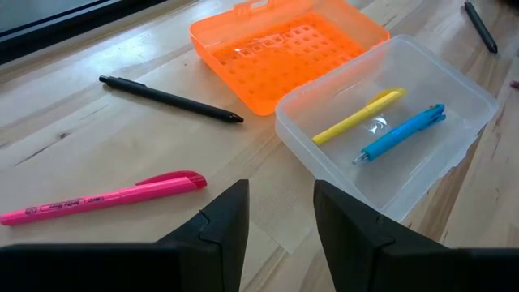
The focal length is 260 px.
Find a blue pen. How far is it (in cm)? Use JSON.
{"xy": [431, 117], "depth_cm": 27.7}
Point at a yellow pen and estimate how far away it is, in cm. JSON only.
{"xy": [393, 93], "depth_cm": 29.1}
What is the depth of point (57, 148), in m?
0.213
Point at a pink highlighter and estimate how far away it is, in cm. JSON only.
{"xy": [168, 183], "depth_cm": 20.1}
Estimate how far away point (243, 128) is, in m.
0.251
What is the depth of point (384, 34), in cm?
33.4
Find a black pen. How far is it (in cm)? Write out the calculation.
Location: (123, 84)
Endpoints: (99, 77), (242, 121)
Size in pixels = √((242 - 99)² + (121 - 77)²) = 150 px
Real size ≈ 14.6 cm
Distance = focal length × real size / size in pixels = 260 × 14.6 / 150 = 25.3 cm
